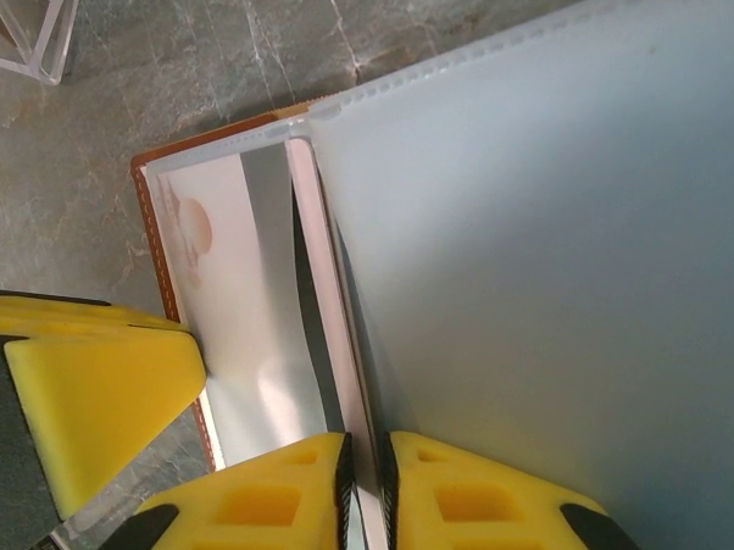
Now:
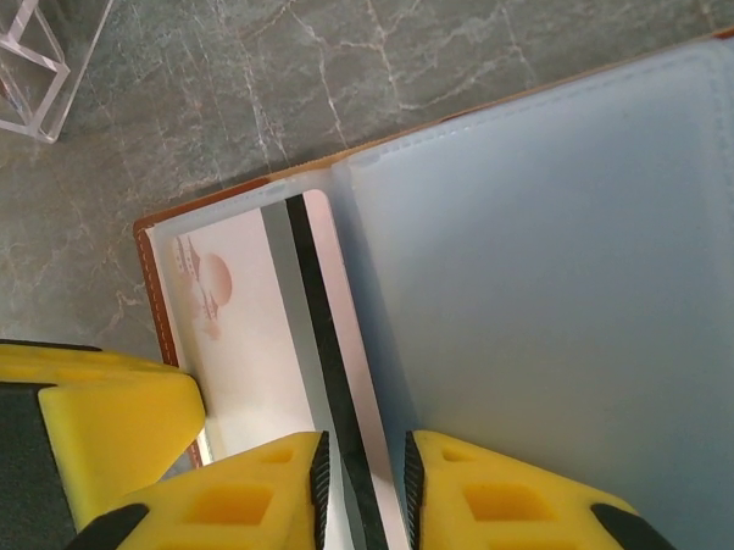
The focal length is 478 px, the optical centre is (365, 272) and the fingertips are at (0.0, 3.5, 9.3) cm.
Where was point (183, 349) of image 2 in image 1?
[182, 302]
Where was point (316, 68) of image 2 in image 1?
out of view
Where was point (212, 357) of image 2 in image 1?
[198, 310]
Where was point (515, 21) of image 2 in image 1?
out of view
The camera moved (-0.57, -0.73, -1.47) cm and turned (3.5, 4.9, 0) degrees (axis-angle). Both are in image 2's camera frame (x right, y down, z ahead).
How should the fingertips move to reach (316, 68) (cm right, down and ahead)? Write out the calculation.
Match in image 1: out of view, so can't triangulate
Depth ≈ 9.7 cm
Right of the camera = (x − centre x) × depth / focal length = (316 − 365) × 9.7 / 478 = -1.0 cm
Down from the camera = (y − centre y) × depth / focal length = (68 − 272) × 9.7 / 478 = -4.1 cm
Offset = (right, down, depth) − fingertips = (-1.0, -4.1, 9.7) − (0.0, 3.5, 9.3) = (-1.0, -7.6, 0.4) cm
Would the fingertips close on that exact spot? no
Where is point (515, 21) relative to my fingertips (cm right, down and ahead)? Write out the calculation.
Match in image 1: out of view, so can't triangulate
Depth ≈ 7.4 cm
Right of the camera = (x − centre x) × depth / focal length = (515 − 365) × 7.4 / 478 = 2.3 cm
Down from the camera = (y − centre y) × depth / focal length = (21 − 272) × 7.4 / 478 = -3.9 cm
Offset = (right, down, depth) − fingertips = (2.3, -3.9, 7.4) − (0.0, 3.5, 9.3) = (2.3, -7.4, -1.9) cm
Would the fingertips close on that exact spot? no
